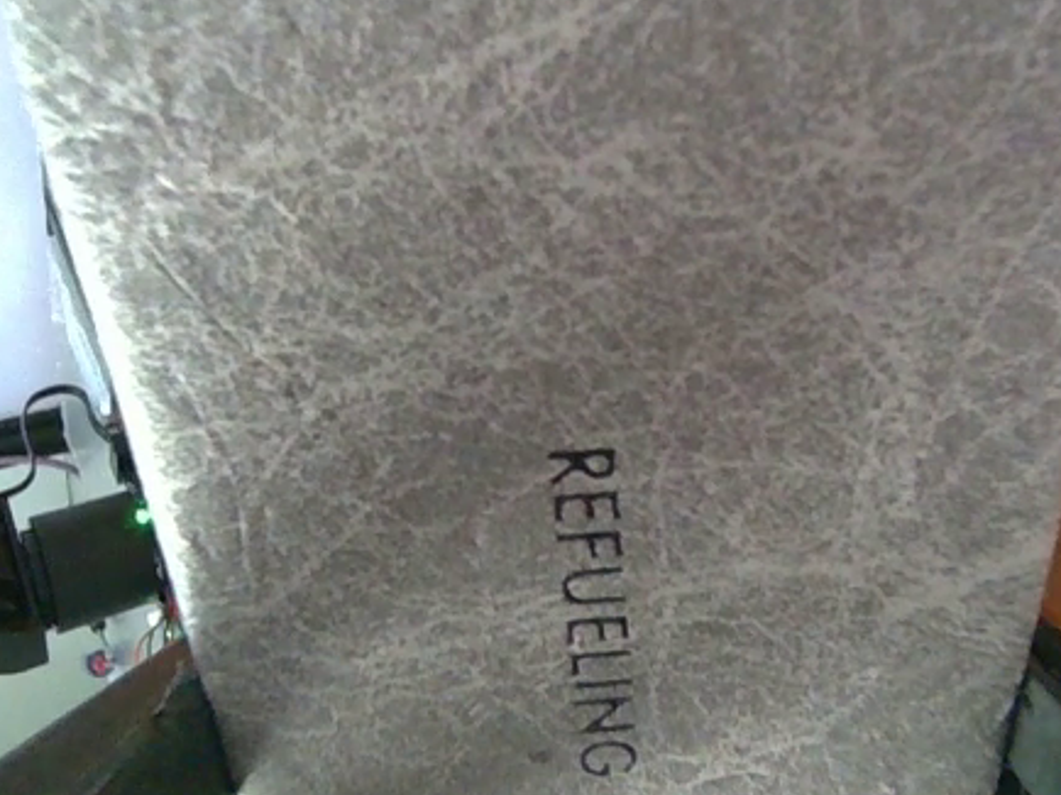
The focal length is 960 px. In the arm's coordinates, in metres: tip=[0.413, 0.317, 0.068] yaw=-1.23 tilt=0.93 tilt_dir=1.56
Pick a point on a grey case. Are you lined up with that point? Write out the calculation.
Grey case: at (649, 103)
Where the gripper would land if lowered straight down: (940, 501)
Gap right in the picture ~ 0.029 m (measured parallel to the ground, though from here the point appears left of the landing spot)
Gap up in the picture ~ 0.052 m
Picture right, in the arm's axes = (cos(yaw), sin(yaw)) = (cos(-1.23), sin(-1.23)) = (0.334, -0.942)
Picture up, in the arm's axes = (-sin(yaw), cos(yaw)) = (0.942, 0.334)
Move = gap right * picture right + gap up * picture up = 0.029 * (0.334, -0.942) + 0.052 * (0.942, 0.334) = (0.059, -0.010) m
New position = tip + move = (0.413, 0.317) + (0.059, -0.010) = (0.472, 0.307) m
Length of the move = sqrt(0.059**2 + (-0.010)**2) = 0.060 m
Lined up (within 0.02 m)? 0.060 >= 0.02, so no
